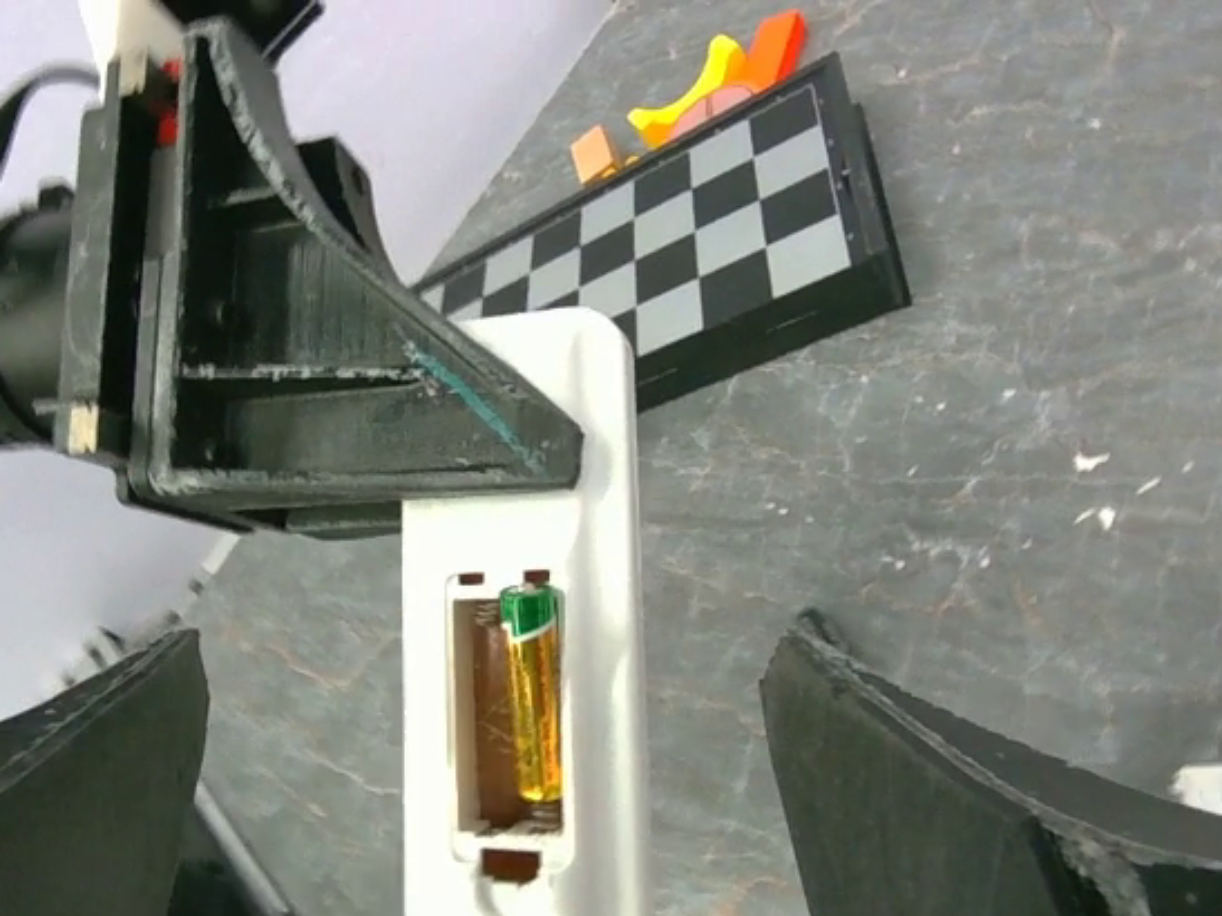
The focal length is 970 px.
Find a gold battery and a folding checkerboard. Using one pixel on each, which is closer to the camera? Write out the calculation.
Gold battery: at (530, 602), depth ≈ 18.4 cm
Folding checkerboard: at (727, 246), depth ≈ 47.9 cm
Depths: 18.4 < 47.9
Answer: gold battery
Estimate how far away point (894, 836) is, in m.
0.10
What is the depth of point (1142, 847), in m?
0.07
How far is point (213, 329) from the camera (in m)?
0.20
